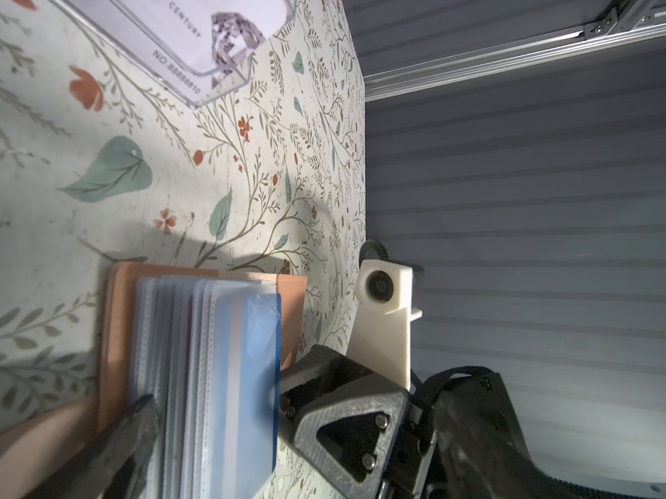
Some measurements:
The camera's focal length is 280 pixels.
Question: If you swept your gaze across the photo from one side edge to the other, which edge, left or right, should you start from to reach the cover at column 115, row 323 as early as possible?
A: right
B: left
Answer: B

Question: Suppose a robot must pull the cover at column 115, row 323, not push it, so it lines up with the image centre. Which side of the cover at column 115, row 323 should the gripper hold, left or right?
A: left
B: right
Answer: B

